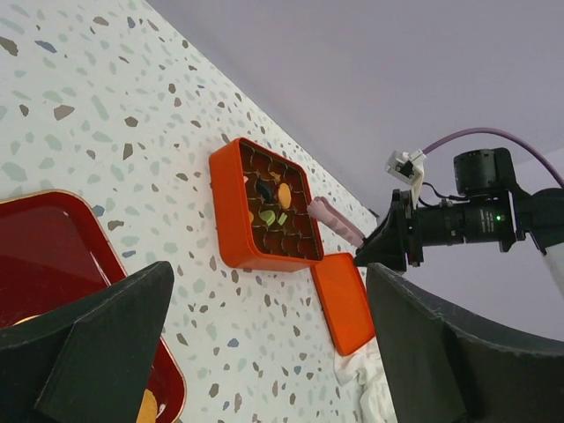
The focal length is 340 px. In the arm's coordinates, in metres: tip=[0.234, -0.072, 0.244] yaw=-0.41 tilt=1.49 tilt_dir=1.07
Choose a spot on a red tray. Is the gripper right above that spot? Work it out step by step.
Red tray: at (57, 255)
Where the gripper would land: (44, 353)
Gap right in the image ~ -0.019 m, ignoring height (the point only appears right of the landing spot because of the viewpoint)
Gap up in the image ~ 0.080 m
Image right, in the arm's axes = (cos(yaw), sin(yaw)) = (cos(-0.41), sin(-0.41)) = (0.917, -0.399)
Image up, in the arm's axes = (-sin(yaw), cos(yaw)) = (0.399, 0.917)
Move = gap right * image right + gap up * image up = -0.019 * (0.917, -0.399) + 0.080 * (0.399, 0.917) = (0.014, 0.081) m
New position = tip + move = (0.234, -0.072) + (0.014, 0.081) = (0.248, 0.009) m
Length of the move = sqrt(0.014**2 + 0.081**2) = 0.082 m
Lined up (within 0.02 m)? 0.082 >= 0.02, so no
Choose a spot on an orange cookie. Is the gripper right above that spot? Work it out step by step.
Orange cookie: at (150, 407)
Where the gripper would land: (44, 353)
Gap right in the image ~ 0.096 m
Gap up in the image ~ -0.031 m
Image right, in the arm's axes = (cos(yaw), sin(yaw)) = (cos(-0.41), sin(-0.41)) = (0.917, -0.399)
Image up, in the arm's axes = (-sin(yaw), cos(yaw)) = (0.399, 0.917)
Move = gap right * image right + gap up * image up = 0.096 * (0.917, -0.399) + (-0.031) * (0.399, 0.917) = (0.076, -0.067) m
New position = tip + move = (0.234, -0.072) + (0.076, -0.067) = (0.310, -0.139) m
Length of the move = sqrt(0.076**2 + (-0.067)**2) = 0.101 m
Lined up (within 0.02 m)? 0.101 >= 0.02, so no
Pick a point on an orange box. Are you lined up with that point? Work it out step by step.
Orange box: at (286, 247)
Where the gripper would land: (44, 353)
Gap right in the image ~ 0.264 m
Gap up in the image ~ 0.199 m
Image right, in the arm's axes = (cos(yaw), sin(yaw)) = (cos(-0.41), sin(-0.41)) = (0.917, -0.399)
Image up, in the arm's axes = (-sin(yaw), cos(yaw)) = (0.399, 0.917)
Move = gap right * image right + gap up * image up = 0.264 * (0.917, -0.399) + 0.199 * (0.399, 0.917) = (0.321, 0.077) m
New position = tip + move = (0.234, -0.072) + (0.321, 0.077) = (0.555, 0.005) m
Length of the move = sqrt(0.321**2 + 0.077**2) = 0.330 m
Lined up (within 0.02 m)? 0.330 >= 0.02, so no
